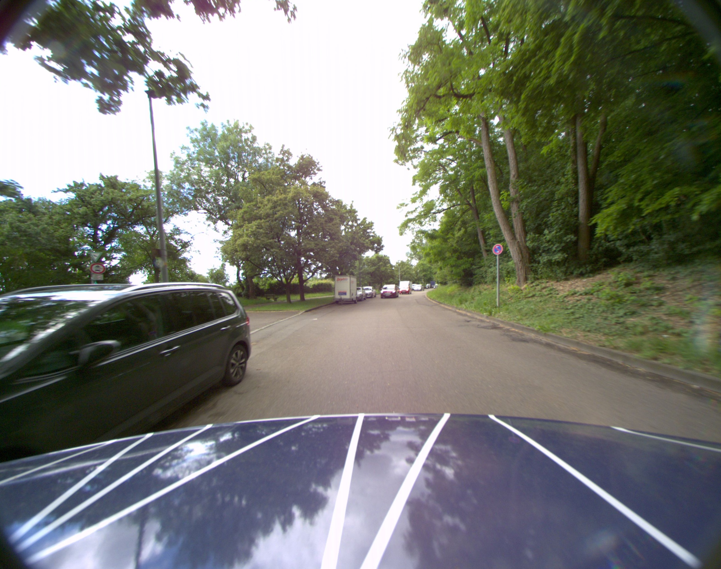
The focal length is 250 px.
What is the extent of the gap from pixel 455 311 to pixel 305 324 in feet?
26.7

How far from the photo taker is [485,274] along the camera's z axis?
1701cm

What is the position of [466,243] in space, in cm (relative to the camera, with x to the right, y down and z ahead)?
(806, -339, 1951)

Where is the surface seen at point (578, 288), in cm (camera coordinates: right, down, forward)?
(741, 5, 865)

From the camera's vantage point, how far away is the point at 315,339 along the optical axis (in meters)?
7.95

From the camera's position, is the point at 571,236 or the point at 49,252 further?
the point at 49,252

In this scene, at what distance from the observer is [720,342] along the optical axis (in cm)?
416

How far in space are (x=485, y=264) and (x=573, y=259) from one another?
6.57 metres

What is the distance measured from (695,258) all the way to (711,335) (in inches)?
172

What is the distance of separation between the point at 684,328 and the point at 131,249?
30087 mm

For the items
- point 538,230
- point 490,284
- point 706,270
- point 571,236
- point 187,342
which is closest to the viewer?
point 187,342

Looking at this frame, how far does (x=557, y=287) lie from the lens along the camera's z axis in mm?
9569

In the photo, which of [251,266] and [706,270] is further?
[251,266]

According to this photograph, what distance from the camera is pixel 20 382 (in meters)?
1.64

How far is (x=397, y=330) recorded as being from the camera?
8.64 meters

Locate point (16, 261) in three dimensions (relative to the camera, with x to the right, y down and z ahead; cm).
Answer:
(-2007, -151, 1470)

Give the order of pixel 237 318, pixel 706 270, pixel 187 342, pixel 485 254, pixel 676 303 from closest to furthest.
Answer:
pixel 187 342, pixel 237 318, pixel 676 303, pixel 706 270, pixel 485 254

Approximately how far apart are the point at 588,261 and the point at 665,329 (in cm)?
568

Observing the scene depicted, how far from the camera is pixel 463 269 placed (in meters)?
19.1

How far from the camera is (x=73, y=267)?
17377mm

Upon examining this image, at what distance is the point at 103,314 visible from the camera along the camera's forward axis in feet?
7.66

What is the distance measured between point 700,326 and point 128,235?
37.7 meters
